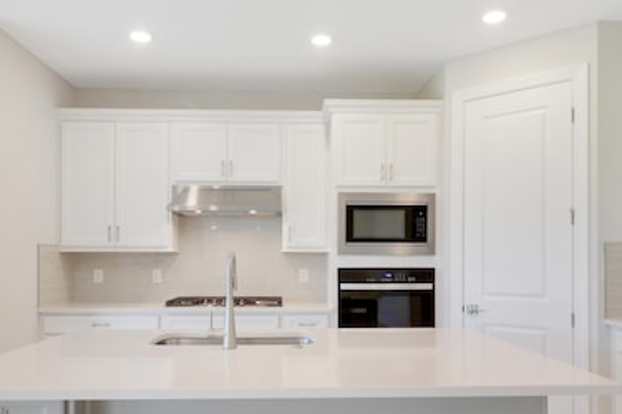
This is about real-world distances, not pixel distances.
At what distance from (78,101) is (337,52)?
230cm

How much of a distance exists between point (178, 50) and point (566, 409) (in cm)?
346

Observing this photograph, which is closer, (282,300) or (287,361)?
(287,361)

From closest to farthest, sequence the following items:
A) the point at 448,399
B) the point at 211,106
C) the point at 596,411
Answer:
the point at 448,399
the point at 596,411
the point at 211,106

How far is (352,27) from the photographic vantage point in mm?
3559

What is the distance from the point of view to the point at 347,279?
4.00 m

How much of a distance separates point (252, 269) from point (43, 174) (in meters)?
1.77

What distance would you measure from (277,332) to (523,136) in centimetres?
216

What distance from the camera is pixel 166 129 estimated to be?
4.39 metres

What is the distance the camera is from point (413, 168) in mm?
4122

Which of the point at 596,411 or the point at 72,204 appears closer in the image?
the point at 596,411

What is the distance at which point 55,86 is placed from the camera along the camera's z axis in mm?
4340

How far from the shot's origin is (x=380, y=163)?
162 inches

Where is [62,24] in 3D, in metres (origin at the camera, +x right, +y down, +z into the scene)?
(-1.52, -1.11, 3.46)

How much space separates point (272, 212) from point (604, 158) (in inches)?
90.4

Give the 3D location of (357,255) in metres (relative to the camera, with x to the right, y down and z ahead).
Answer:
(0.34, 0.37, 4.02)

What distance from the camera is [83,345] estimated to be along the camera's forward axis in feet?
7.12

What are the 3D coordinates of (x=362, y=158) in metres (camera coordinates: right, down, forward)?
(0.38, -0.35, 4.13)

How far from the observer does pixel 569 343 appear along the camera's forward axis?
3353 mm

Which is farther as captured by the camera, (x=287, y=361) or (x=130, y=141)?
(x=130, y=141)

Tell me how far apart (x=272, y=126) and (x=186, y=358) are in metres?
2.80

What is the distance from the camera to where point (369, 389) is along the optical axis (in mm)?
1481

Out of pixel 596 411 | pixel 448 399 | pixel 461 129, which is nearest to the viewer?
pixel 448 399
